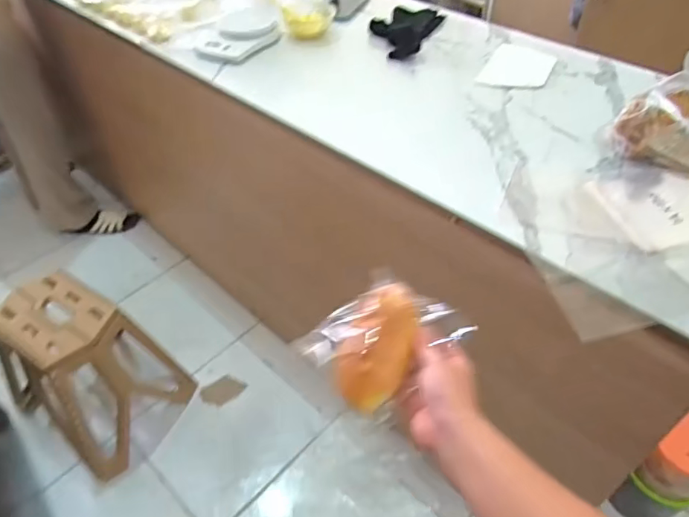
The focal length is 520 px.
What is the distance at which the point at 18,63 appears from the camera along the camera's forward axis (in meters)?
1.424

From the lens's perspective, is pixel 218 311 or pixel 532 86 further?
pixel 218 311

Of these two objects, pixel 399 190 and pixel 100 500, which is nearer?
pixel 399 190

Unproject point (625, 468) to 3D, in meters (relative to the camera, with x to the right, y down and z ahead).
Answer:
(0.385, 0.288, 0.716)

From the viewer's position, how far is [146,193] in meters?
1.759

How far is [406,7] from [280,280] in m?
0.722

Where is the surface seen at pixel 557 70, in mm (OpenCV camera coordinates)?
(402, -355, 973)

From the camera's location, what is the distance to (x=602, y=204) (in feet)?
2.382

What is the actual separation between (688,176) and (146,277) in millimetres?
1457

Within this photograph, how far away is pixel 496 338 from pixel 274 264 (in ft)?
2.371

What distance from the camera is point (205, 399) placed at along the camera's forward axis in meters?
1.414

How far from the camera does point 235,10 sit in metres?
1.123

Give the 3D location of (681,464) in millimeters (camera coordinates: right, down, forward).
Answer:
(633, 387, 980)

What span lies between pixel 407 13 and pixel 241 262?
79.4cm

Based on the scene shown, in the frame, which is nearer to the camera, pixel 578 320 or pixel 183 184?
pixel 578 320

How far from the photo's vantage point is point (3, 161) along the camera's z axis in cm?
199.1

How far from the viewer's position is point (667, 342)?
583mm

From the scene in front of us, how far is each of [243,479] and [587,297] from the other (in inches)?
38.79

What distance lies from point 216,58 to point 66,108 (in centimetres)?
106.4

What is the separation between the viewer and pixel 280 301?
4.621 ft

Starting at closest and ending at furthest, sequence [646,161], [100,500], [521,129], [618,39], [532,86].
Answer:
[646,161] < [521,129] < [532,86] < [100,500] < [618,39]

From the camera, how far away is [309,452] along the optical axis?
4.263ft

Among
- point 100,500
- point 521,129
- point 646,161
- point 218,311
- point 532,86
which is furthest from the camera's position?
point 218,311
